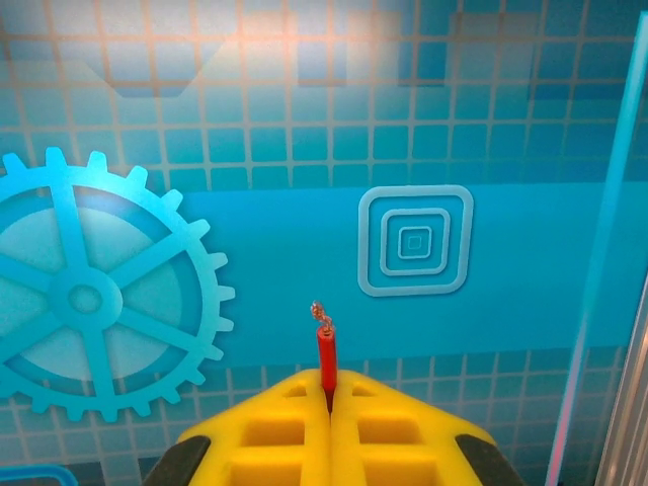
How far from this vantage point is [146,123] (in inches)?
13.50

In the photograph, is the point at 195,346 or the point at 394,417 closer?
the point at 394,417

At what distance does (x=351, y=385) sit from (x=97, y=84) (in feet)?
1.171

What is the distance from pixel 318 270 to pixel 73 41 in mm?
286

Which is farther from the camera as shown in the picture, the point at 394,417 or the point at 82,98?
the point at 82,98

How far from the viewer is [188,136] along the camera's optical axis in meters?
0.349

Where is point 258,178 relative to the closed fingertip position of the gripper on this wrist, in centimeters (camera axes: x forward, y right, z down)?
(27.3, -6.3, -9.8)

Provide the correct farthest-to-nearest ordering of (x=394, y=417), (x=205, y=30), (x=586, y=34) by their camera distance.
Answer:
1. (x=586, y=34)
2. (x=205, y=30)
3. (x=394, y=417)

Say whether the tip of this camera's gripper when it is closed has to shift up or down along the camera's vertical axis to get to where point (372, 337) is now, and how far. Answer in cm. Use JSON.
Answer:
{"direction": "down", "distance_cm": 6.3}

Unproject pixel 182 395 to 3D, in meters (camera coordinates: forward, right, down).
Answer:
(0.429, -0.155, 0.161)

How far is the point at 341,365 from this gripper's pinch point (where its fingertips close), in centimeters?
35.4

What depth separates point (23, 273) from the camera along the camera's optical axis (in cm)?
37.4

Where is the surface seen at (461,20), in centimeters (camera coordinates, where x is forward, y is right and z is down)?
(33.7, 11.7, -19.5)

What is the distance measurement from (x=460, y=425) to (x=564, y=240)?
410 millimetres

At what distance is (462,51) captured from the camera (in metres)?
0.345

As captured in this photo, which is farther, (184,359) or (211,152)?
(184,359)

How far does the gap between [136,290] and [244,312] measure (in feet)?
0.354

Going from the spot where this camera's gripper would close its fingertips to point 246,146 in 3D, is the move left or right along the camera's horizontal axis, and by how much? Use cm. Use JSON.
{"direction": "left", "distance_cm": 7.2}

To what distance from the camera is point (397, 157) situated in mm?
369

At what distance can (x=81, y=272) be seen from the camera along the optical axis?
14.91 inches

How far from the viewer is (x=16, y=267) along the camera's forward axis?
0.371 metres

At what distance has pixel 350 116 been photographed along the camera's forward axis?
0.355m

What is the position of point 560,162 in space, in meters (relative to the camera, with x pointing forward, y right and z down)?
(0.382, 0.228, -0.082)

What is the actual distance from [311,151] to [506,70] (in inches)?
7.47

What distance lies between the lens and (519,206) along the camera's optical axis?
1.287 ft

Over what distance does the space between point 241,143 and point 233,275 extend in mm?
128

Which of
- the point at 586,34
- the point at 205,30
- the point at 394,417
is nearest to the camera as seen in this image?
the point at 394,417
